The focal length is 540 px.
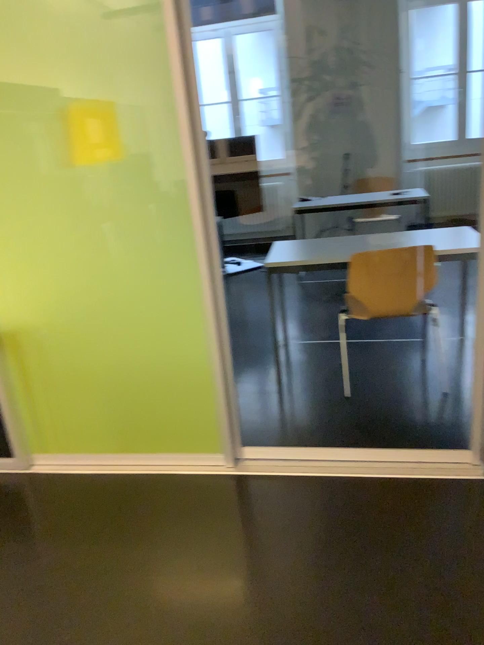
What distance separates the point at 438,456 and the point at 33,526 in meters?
1.71

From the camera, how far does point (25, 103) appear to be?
2037mm

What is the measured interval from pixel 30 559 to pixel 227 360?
3.49 ft

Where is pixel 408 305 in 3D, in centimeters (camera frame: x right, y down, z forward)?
(87, -6, 280)

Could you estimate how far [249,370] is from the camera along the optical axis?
3404 mm

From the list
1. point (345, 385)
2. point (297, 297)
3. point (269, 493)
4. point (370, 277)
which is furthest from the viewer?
point (297, 297)

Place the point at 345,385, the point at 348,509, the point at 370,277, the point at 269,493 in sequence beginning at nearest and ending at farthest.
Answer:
the point at 348,509, the point at 269,493, the point at 370,277, the point at 345,385

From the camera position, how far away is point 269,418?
9.12 feet

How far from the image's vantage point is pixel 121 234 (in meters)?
2.16

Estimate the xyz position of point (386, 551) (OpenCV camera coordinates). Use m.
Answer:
(0.50, 0.81, 1.84)

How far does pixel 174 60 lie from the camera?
1.88 metres

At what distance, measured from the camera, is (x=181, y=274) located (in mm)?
2174

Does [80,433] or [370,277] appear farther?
[370,277]

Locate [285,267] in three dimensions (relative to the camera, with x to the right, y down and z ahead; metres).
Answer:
(0.25, -0.28, 3.09)

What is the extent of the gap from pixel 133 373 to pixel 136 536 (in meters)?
0.67

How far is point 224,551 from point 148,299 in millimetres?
1017

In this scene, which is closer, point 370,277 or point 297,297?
point 370,277

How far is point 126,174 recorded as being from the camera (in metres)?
2.07

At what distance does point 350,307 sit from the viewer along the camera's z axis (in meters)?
2.86

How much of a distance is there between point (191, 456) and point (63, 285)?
3.11ft

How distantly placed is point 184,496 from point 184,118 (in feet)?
4.95

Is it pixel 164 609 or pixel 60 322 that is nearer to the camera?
pixel 164 609

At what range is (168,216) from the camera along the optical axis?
2.11m
